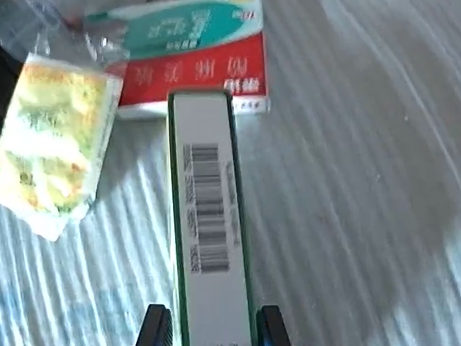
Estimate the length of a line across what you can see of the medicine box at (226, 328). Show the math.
Real span ~ 1.8 cm
Edge pixels: (181, 332), (255, 326)
Apparent span = sqrt((255 - 181)**2 + (332 - 326)**2) = 74 px
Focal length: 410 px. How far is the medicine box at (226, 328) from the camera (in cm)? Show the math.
Distance = focal length * real span / apparent span = 410 * 1.8 / 74 = 10.0 cm
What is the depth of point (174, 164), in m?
0.108
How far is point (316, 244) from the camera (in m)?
0.185
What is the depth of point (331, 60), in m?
0.206
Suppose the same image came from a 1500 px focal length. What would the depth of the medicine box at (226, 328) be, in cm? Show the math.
Distance = focal length * real span / apparent span = 1500 * 1.8 / 74 = 36.5 cm
